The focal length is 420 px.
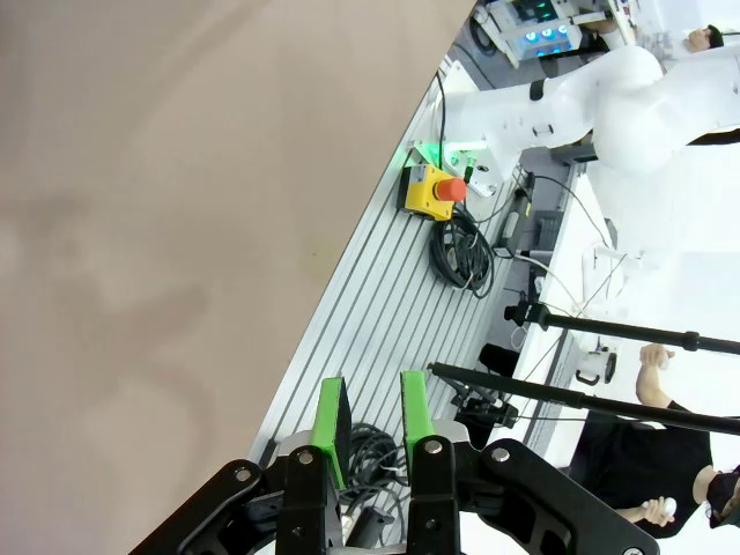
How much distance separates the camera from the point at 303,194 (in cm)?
39.6

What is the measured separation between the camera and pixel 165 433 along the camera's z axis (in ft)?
1.040

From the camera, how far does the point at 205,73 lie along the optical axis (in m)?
0.310

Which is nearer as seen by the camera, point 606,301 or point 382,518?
point 382,518

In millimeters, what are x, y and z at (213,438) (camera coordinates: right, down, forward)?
(-145, 142, 349)

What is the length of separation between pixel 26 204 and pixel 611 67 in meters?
0.687

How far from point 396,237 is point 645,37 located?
3.116 m

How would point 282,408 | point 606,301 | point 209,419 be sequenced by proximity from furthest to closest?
point 606,301, point 282,408, point 209,419

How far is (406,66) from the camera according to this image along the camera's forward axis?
0.473 meters

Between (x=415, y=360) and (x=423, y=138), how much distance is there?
389 mm

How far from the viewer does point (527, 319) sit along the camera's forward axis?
2.834 feet

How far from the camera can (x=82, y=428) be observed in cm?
26.5

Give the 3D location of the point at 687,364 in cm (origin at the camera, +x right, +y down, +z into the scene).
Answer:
(138.7, 35.3, 144.6)

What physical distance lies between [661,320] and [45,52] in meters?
1.967

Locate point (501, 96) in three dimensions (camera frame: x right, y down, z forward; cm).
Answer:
(21.4, -30.9, 62.2)

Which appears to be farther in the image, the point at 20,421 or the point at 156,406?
the point at 156,406

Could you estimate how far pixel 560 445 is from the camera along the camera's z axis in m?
1.086

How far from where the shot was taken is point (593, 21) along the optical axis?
193.7cm

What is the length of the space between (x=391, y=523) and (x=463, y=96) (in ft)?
2.559

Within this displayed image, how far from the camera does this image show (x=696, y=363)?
1.414 metres

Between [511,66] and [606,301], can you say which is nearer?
[606,301]

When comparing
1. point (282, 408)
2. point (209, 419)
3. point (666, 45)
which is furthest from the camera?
point (666, 45)

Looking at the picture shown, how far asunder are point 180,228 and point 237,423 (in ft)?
0.608
